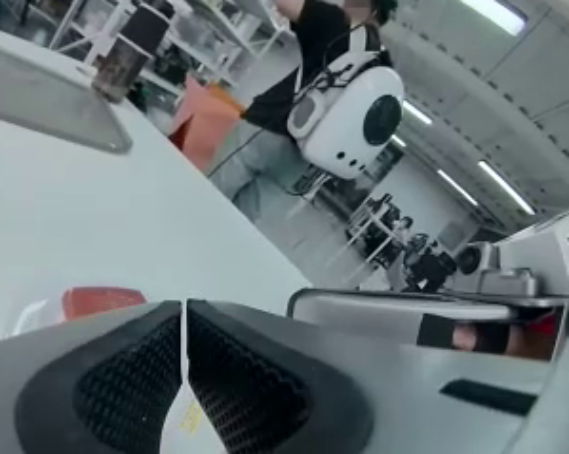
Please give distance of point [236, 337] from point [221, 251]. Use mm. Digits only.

321

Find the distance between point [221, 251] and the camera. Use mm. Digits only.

400

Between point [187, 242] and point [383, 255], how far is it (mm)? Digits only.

5549

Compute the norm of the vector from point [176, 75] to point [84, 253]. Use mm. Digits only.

2685

